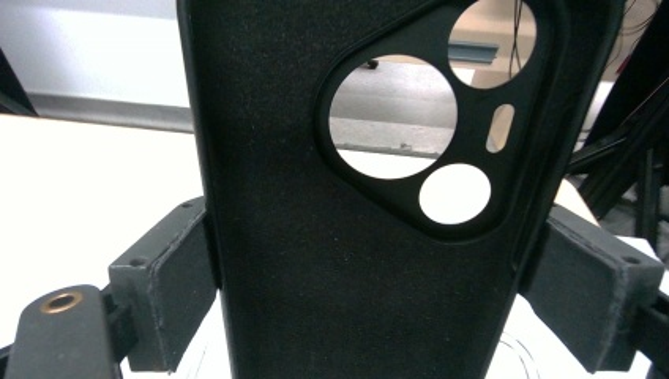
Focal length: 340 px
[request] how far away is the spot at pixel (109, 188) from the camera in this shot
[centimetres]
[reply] 25.3 centimetres
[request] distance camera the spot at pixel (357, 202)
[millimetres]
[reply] 74 millimetres
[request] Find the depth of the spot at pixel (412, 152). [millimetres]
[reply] 1384 millimetres
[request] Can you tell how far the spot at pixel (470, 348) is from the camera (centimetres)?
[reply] 8.7 centimetres
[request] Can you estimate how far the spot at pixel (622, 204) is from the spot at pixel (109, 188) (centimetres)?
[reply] 152.7 centimetres
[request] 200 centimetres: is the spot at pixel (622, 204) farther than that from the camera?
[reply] no
